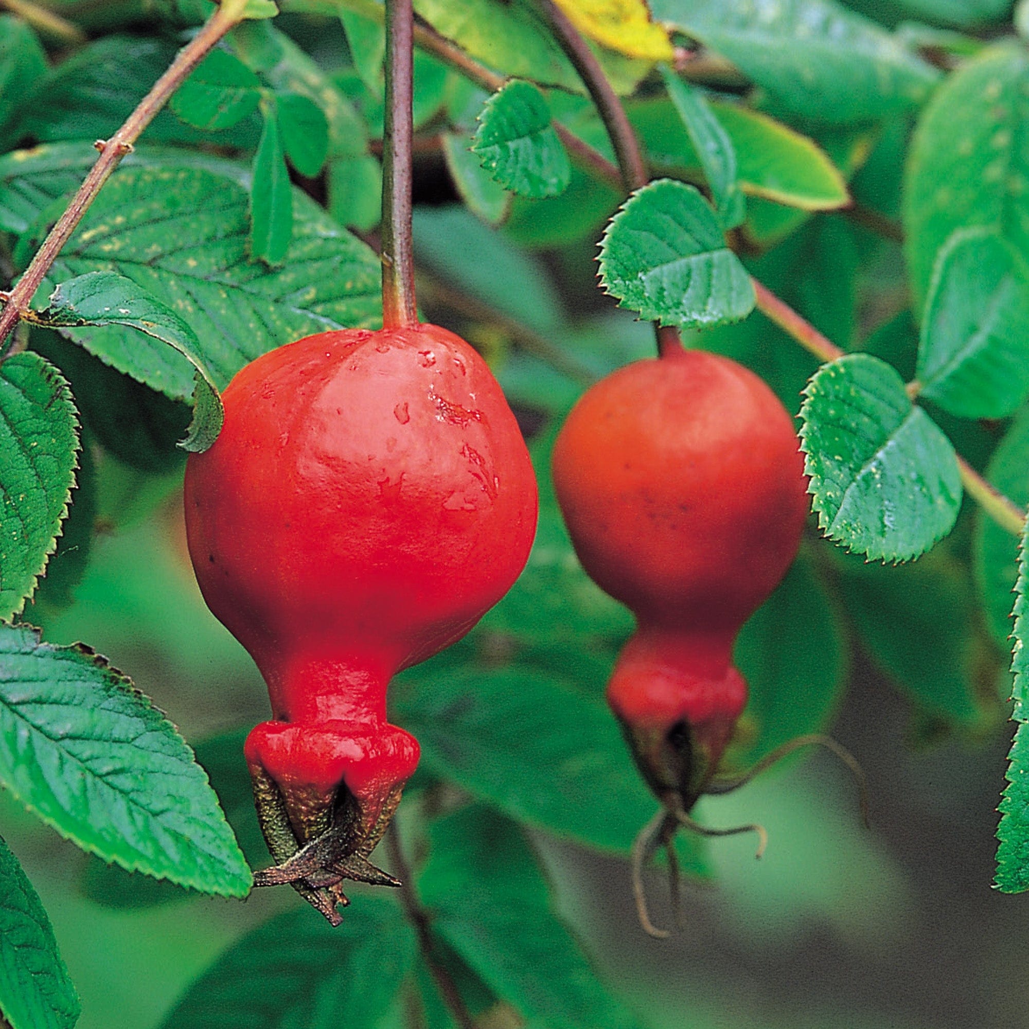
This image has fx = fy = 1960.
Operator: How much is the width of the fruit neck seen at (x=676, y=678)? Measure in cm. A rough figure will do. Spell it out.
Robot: One centimetre.
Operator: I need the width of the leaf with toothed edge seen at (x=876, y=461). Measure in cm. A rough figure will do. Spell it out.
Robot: One centimetre.
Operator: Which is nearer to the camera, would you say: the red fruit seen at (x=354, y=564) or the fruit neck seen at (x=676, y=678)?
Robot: The red fruit.
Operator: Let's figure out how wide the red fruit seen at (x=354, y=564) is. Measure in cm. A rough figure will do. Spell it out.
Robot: Two centimetres.
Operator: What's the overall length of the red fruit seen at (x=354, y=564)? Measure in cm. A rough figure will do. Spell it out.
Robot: Four centimetres.
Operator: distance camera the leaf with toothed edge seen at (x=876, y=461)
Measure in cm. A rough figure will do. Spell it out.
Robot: Fourteen centimetres.
